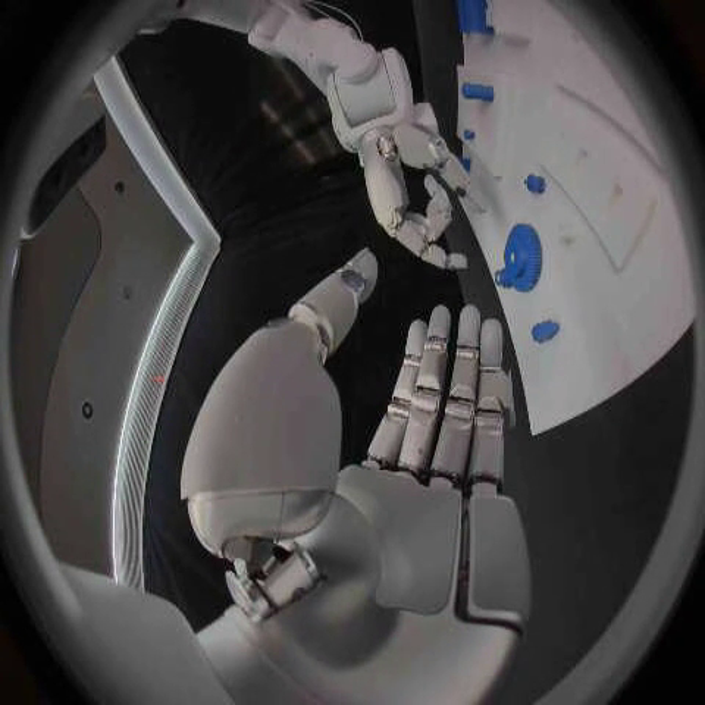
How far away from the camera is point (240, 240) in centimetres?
143.6

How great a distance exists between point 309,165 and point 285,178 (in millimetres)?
206

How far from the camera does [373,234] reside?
0.994 meters

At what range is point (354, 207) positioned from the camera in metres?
1.145

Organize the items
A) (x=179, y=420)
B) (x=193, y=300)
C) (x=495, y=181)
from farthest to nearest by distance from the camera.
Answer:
1. (x=193, y=300)
2. (x=179, y=420)
3. (x=495, y=181)

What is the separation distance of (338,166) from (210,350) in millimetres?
1289

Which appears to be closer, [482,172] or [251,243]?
[482,172]

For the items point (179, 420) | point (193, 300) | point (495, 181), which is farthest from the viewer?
point (193, 300)

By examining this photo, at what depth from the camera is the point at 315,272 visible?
1.006m

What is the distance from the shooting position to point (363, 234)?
1018mm

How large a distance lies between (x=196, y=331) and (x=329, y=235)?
3.497ft

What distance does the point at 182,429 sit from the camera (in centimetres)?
87.1

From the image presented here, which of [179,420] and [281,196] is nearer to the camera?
[179,420]

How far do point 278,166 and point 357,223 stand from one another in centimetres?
73.9

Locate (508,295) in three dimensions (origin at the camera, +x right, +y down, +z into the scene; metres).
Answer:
(0.211, -0.062, 0.223)

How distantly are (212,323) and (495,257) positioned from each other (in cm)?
144.0

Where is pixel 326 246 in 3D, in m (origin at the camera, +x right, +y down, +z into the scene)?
(-0.160, -0.479, 1.064)

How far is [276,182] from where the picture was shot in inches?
49.09

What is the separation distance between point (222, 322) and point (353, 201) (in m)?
1.042

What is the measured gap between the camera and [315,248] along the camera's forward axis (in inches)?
42.76

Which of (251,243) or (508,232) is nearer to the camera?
(508,232)

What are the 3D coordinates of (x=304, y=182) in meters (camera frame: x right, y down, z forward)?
(-0.377, -1.013, 1.271)

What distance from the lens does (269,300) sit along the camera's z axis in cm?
102.3
